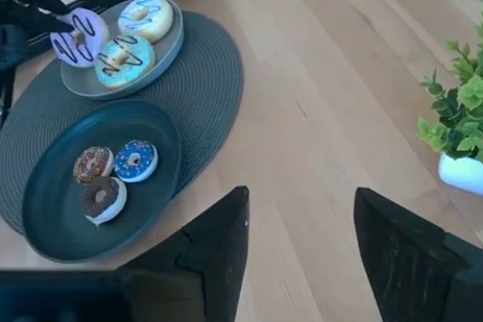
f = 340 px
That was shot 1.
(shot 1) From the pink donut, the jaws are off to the right as seen in the photo.
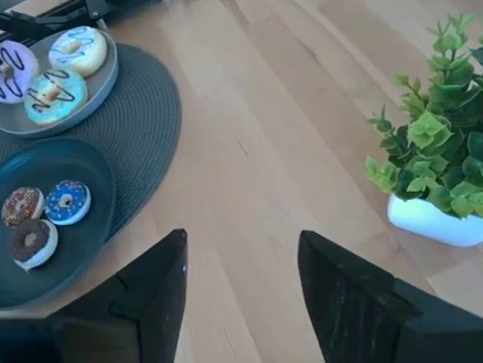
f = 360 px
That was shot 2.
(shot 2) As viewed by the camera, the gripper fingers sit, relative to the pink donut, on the right.
